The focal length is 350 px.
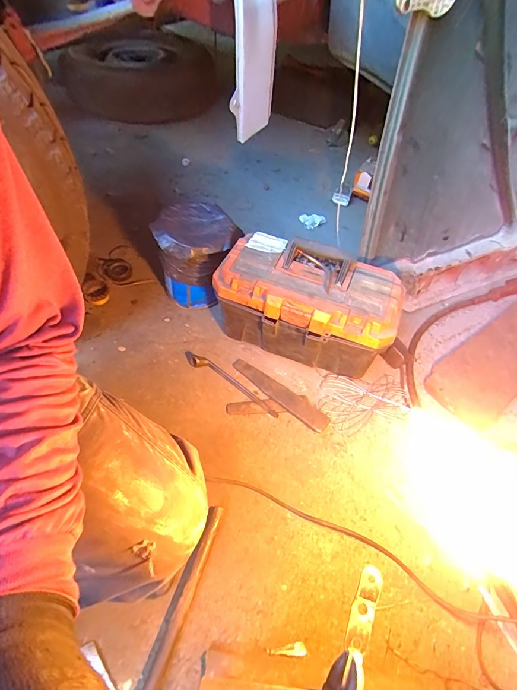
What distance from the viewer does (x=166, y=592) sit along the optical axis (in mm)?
534

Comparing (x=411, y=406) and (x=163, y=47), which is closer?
(x=411, y=406)

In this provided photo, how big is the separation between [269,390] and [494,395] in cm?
49.9

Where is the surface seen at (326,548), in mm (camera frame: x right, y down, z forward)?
(120, 362, 598)

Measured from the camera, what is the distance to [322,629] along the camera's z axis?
20.63 inches

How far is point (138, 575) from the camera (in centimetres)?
32.5

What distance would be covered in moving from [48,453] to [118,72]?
1.88 meters

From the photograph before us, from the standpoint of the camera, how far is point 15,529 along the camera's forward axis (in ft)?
0.67

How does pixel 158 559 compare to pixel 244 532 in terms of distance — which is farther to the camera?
pixel 244 532

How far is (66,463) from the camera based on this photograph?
0.870 feet

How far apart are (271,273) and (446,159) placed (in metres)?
0.45

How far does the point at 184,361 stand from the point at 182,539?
20.66 inches

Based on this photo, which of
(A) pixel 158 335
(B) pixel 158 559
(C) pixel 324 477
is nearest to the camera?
(B) pixel 158 559

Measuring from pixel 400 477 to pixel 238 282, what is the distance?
51.3 cm

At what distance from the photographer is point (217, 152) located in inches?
56.65

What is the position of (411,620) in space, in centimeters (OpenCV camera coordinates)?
(24.9, 45.0, 54.1)

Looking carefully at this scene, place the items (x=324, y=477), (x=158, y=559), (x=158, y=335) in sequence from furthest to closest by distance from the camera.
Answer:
(x=158, y=335) → (x=324, y=477) → (x=158, y=559)

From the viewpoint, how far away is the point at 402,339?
940 mm

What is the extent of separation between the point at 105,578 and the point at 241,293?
1.756 ft

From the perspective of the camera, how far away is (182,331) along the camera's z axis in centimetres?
88.8

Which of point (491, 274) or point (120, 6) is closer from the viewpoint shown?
point (120, 6)

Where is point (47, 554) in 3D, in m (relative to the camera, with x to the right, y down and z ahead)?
(-0.133, 0.132, 0.214)

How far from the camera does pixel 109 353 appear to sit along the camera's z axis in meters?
0.83
